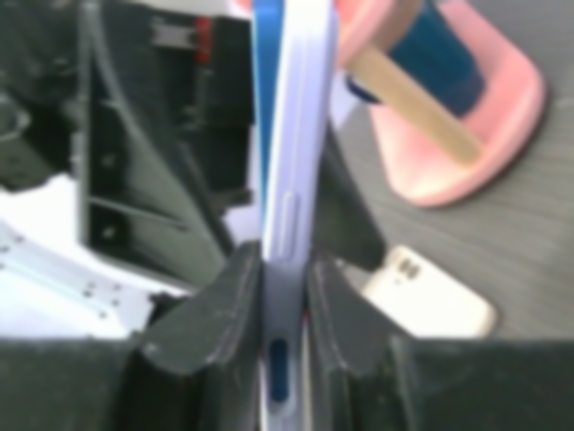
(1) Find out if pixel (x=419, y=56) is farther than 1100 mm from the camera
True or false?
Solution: false
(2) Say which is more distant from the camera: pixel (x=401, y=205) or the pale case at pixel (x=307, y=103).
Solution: pixel (x=401, y=205)
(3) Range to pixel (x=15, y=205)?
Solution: 764 mm
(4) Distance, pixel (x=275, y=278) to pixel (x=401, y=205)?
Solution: 452 mm
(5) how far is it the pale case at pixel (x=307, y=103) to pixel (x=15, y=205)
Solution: 773 mm
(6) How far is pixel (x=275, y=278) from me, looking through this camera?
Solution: 122 mm
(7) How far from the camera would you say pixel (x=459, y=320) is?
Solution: 390 mm
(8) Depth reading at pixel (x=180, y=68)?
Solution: 233 mm
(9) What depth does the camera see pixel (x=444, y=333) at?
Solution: 400 mm
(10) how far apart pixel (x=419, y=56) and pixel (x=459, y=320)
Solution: 234 mm
